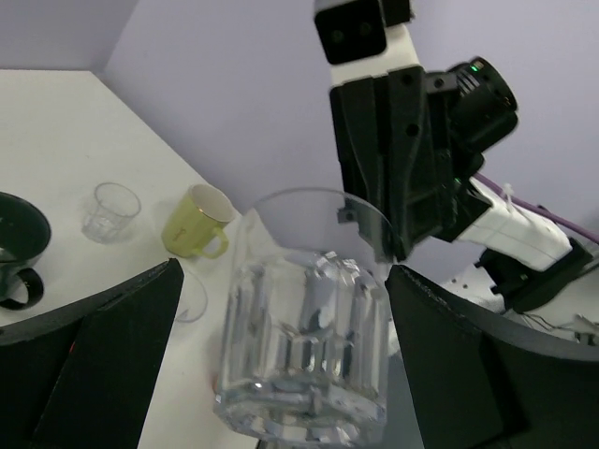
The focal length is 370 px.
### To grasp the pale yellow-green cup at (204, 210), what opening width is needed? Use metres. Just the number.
0.090

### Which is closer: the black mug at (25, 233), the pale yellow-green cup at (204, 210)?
black mug

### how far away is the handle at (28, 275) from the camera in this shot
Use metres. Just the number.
0.351

